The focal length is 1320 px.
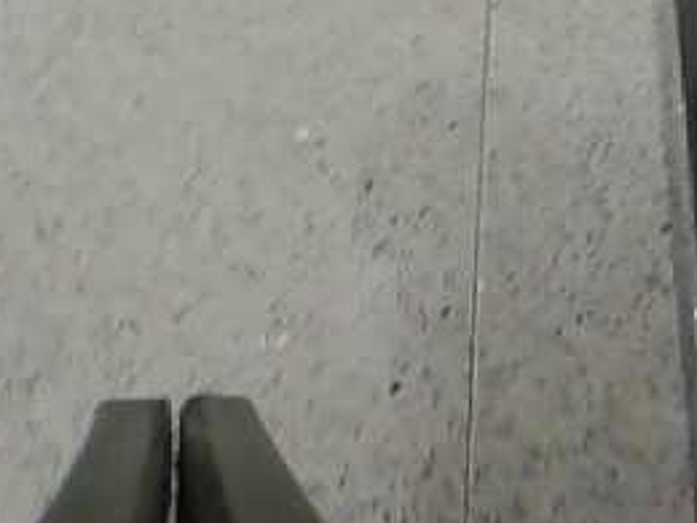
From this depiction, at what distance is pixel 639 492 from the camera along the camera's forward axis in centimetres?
32.7

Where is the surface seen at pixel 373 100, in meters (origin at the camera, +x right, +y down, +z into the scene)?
(0.008, -0.049, 0.403)

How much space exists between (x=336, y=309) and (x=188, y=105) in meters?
0.086

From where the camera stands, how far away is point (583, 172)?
1.288ft

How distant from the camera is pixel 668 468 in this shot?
1.092 ft

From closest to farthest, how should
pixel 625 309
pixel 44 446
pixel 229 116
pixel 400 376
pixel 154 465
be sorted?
pixel 154 465, pixel 44 446, pixel 400 376, pixel 625 309, pixel 229 116

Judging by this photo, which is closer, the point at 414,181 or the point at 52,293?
the point at 52,293

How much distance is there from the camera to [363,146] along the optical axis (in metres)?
0.390

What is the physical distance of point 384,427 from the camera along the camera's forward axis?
1.080 ft

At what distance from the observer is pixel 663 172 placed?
39.7 cm

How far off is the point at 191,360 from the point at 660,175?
0.494ft

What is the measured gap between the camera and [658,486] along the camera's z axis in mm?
329

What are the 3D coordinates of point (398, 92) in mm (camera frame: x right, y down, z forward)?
(15, -52, 406)

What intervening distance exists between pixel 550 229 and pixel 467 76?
64 millimetres

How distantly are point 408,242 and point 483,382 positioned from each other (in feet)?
0.155

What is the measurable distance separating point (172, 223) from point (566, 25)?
0.153 metres

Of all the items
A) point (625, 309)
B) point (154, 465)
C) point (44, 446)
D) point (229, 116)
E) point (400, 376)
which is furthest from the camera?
point (229, 116)

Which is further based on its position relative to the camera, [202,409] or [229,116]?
[229,116]

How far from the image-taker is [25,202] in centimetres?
36.2

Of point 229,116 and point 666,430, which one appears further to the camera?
point 229,116

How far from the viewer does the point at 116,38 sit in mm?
410

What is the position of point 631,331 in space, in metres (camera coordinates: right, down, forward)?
(0.072, 0.017, 0.358)
